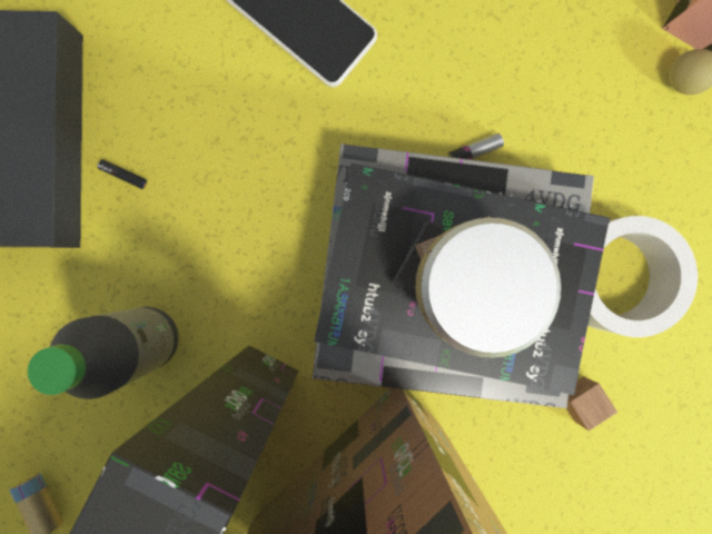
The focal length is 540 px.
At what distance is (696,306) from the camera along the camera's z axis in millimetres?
508

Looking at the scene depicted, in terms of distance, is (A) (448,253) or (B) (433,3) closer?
(A) (448,253)

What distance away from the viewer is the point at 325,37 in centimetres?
49.4

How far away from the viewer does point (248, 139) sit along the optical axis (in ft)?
1.641

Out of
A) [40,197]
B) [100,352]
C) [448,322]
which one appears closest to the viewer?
[448,322]

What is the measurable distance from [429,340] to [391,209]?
103 mm

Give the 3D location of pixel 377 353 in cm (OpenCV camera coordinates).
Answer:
(1.6, 6.5, 40.2)

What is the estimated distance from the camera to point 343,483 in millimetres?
380

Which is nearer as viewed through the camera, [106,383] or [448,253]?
[448,253]

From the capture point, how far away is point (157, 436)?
23.6cm

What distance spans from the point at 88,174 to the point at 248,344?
217 millimetres

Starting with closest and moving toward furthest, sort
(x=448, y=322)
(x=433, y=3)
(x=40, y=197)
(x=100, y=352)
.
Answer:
(x=448, y=322)
(x=100, y=352)
(x=40, y=197)
(x=433, y=3)

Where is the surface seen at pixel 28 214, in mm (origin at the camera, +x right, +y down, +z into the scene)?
(-274, -44, 449)

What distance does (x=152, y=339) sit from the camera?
1.421ft

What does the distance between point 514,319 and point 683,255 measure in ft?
0.768

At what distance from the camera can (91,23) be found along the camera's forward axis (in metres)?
0.498

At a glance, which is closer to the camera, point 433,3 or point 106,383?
point 106,383

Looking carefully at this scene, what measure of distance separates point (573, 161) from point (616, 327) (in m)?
0.159

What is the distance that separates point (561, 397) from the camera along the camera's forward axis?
17.21 inches

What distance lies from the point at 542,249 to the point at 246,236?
0.914 feet

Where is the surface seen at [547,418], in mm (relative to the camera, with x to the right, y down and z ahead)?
(180, 143, 504)

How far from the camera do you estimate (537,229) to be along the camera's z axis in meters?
0.405

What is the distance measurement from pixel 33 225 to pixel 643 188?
0.546m
